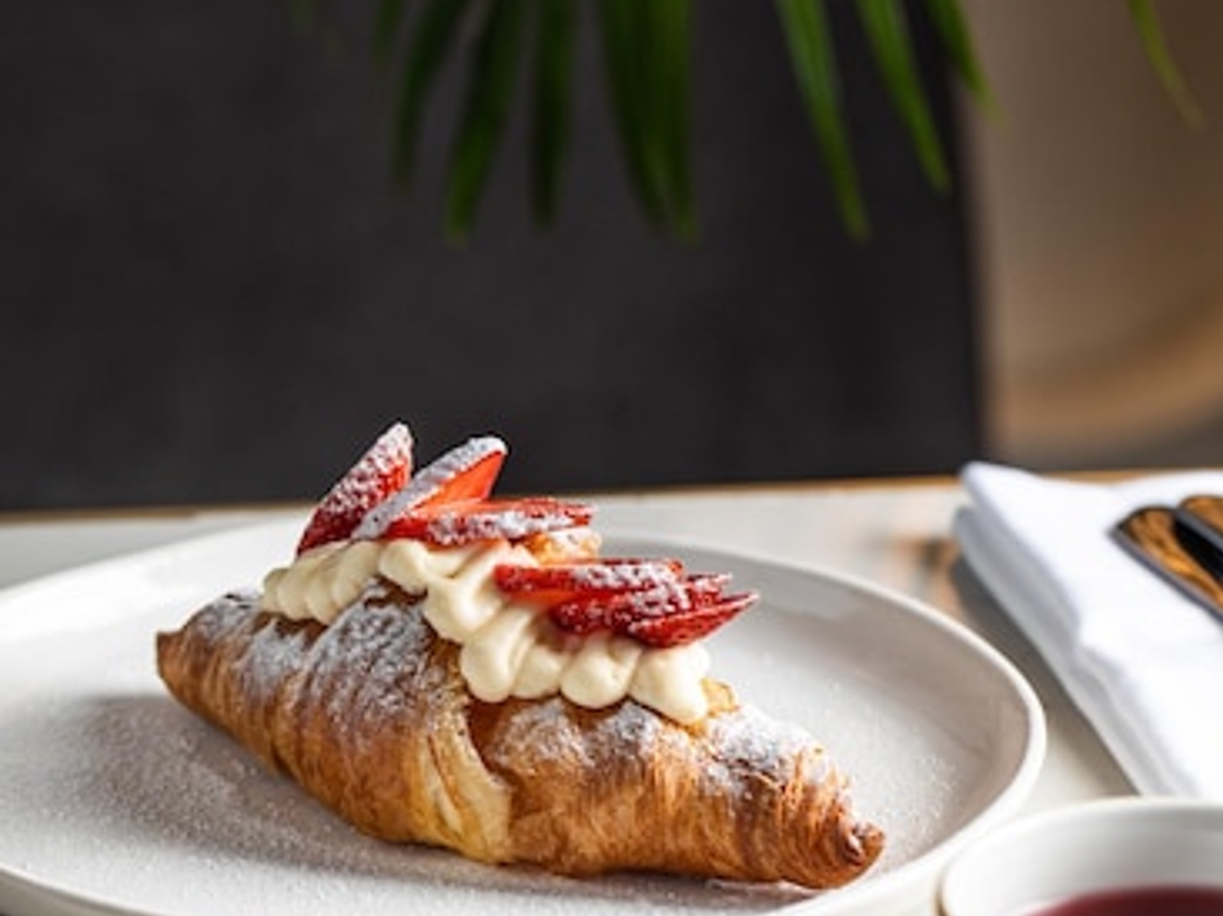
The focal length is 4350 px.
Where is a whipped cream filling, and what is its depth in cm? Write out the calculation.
Position in the image: (492, 626)
Edge pixels: (289, 563), (703, 697)
Size in pixels = √((703 - 289)² + (697 - 563)²) = 435 px
Actual size ≈ 10.5 cm
Depth = focal length × actual size / size in pixels = 4350 × 10.5 / 435 = 105.0 cm
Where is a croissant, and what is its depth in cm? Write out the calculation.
Position in the image: (512, 753)
Edge pixels: (158, 660), (880, 847)
Size in pixels = √((880 - 158)² + (847 - 660)²) = 746 px
Actual size ≈ 17.6 cm
Depth = focal length × actual size / size in pixels = 4350 × 17.6 / 746 = 102.6 cm
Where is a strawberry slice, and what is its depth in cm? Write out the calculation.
Position in the image: (489, 523)
Edge pixels: (389, 529), (589, 513)
Size in pixels = √((589 - 389)² + (529 - 513)²) = 201 px
Actual size ≈ 5.0 cm
Depth = focal length × actual size / size in pixels = 4350 × 5.0 / 201 = 108.2 cm
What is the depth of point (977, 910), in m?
0.863
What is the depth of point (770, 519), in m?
1.375
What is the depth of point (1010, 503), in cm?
128.6
